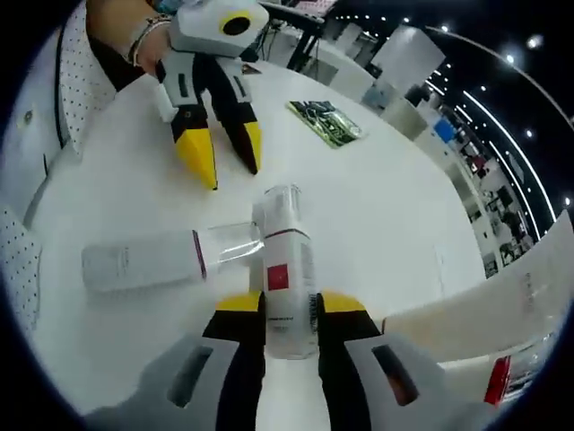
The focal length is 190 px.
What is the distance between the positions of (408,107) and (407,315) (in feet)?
12.052

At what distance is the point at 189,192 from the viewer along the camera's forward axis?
149 millimetres

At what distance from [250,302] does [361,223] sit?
176 millimetres

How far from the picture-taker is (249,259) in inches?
5.63

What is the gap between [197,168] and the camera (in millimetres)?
132

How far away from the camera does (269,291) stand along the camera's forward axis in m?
0.111

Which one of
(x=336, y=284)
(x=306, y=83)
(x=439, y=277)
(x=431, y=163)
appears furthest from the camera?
(x=431, y=163)

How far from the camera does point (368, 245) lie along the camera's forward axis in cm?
21.1

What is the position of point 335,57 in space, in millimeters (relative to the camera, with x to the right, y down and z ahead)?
(443, -1486, 1350)

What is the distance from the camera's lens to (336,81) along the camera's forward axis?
157.6 cm

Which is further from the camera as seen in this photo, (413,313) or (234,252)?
(234,252)

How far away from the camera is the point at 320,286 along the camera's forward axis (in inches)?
6.25

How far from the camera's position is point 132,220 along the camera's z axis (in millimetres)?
113

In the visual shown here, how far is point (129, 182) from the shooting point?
4.87 inches

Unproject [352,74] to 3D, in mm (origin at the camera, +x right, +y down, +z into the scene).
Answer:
(637, -1385, 1482)

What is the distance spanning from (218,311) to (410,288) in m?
0.247

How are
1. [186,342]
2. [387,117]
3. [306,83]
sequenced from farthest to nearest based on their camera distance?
[387,117], [306,83], [186,342]

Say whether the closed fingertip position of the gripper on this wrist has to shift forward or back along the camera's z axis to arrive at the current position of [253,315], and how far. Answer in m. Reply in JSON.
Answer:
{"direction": "back", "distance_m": 0.046}

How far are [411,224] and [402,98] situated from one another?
353.6cm

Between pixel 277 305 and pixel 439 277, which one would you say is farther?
pixel 439 277

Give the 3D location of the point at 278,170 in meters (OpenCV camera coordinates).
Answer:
(-0.013, -0.046, 0.207)

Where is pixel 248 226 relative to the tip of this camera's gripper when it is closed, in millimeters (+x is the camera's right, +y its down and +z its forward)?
(-46, -43, 28)

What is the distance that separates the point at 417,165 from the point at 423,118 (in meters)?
2.829

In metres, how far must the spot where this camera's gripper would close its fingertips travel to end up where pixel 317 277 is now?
0.037

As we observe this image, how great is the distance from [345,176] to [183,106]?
8.61 inches

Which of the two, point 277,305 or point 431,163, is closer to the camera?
point 277,305

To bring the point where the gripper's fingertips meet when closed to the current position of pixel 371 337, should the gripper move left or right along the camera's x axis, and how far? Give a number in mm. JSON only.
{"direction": "right", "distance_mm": 22}
